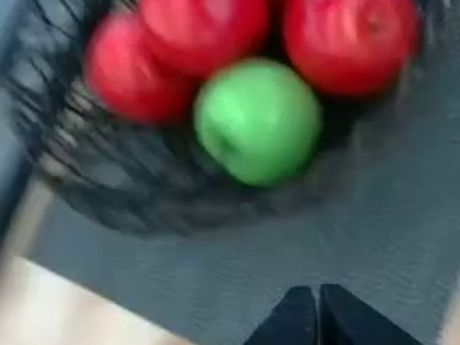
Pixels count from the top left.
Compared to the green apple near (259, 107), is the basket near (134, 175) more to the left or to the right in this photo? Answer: left
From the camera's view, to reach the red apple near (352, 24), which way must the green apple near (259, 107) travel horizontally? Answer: right
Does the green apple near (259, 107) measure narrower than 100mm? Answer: yes
